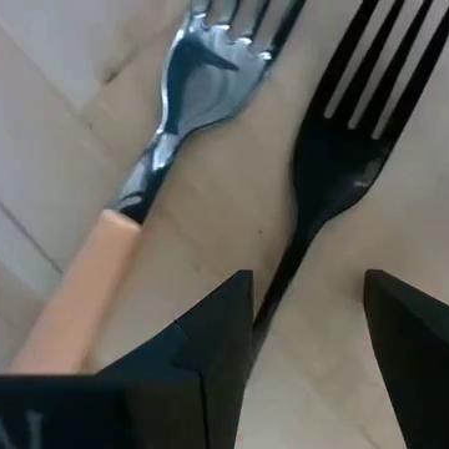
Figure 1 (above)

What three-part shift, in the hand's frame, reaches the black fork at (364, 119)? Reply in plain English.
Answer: My fingers reach the black fork at (364, 119) once I move 1.0 cm right, 4.5 cm up and 0.8 cm forward.
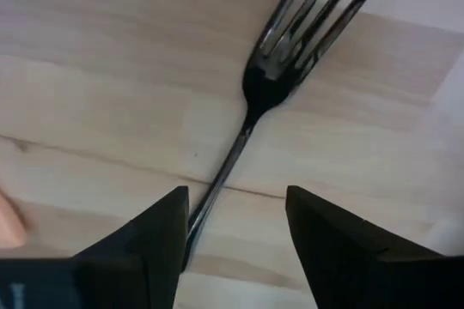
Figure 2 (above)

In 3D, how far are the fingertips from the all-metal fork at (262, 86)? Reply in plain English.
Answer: The distance from the fingertips to the all-metal fork at (262, 86) is 5.3 cm.
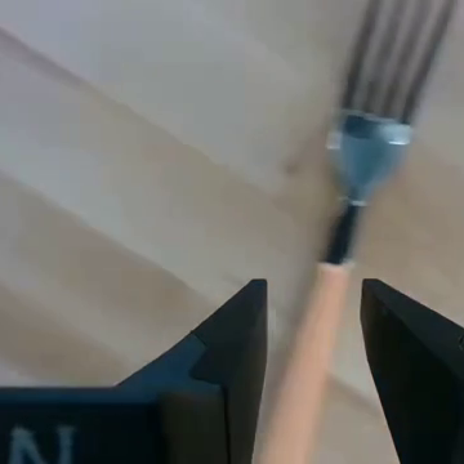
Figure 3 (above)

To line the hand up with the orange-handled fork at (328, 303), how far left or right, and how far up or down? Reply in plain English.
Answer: Pointing the fingers straight at the orange-handled fork at (328, 303) calls for a shift of 0.6 cm right and 2.4 cm down.
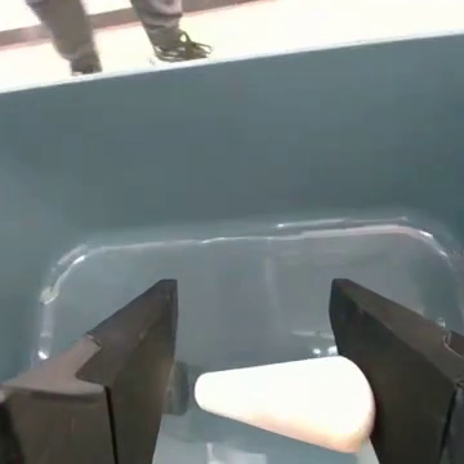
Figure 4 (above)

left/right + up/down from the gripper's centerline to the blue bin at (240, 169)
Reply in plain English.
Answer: Before approaching the blue bin at (240, 169), the arm must first move 0.4 cm left and 1.4 cm up.
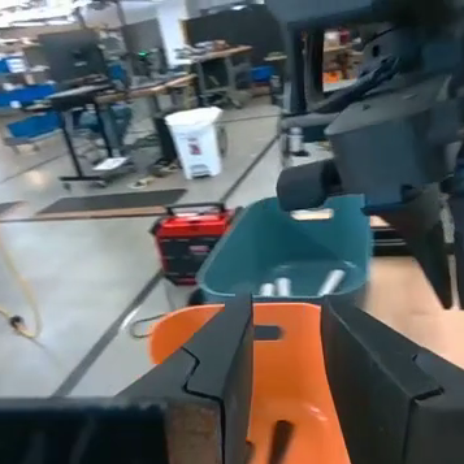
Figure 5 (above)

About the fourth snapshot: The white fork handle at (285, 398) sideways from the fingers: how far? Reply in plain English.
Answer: I need to move sideways to line up with the white fork handle at (285, 398), and the move is 0.2 cm right.
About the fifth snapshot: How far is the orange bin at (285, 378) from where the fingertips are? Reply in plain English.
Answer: The straight-line distance between the gripper tips and the orange bin at (285, 378) is 34.5 cm.
